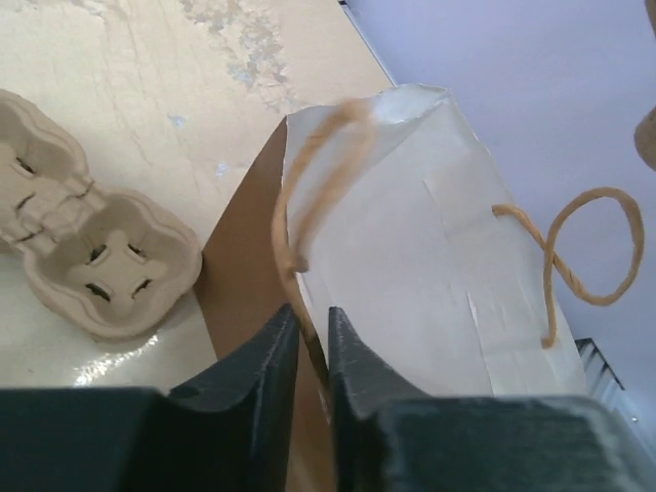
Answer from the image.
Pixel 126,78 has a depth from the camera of 419 millimeters.
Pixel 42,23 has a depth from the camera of 396 millimeters.
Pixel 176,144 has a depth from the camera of 423 millimeters.
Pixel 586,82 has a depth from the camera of 487 millimeters.
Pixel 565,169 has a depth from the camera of 550 millimeters.
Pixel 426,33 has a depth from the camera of 600 millimeters.
